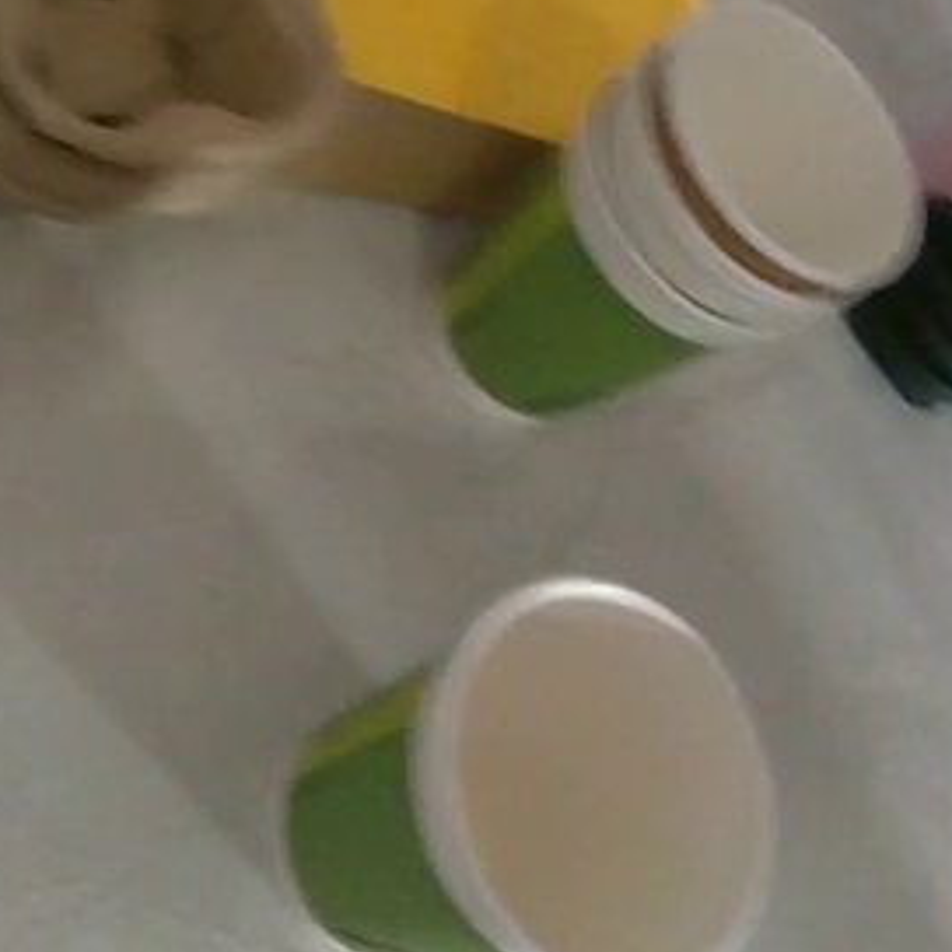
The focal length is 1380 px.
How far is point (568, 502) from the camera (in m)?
0.465
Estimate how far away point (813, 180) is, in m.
0.368
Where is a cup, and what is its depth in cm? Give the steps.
Pixel: (544, 806)
Edges: (309, 741), (775, 817)
Apparent size = sqrt((775 - 309)^2 + (817 - 741)^2) = 472 px
Actual size ≈ 11.9 cm
Distance = focal length * actual size / apparent size = 1380 * 11.9 / 472 = 34.8 cm
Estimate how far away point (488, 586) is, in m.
0.433
